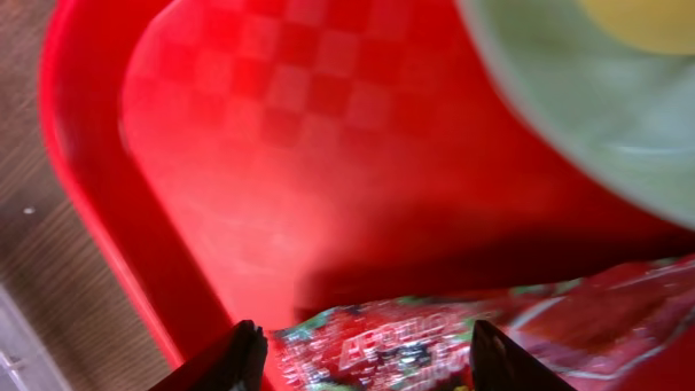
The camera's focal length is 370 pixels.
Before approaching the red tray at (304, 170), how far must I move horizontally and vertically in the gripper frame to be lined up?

Go 2 cm left and 3 cm up.

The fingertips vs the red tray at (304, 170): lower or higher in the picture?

The fingertips are lower in the picture.

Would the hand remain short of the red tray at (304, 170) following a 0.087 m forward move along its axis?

No.

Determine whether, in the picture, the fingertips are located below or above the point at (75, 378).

The fingertips appear above the point at (75, 378) in the picture.

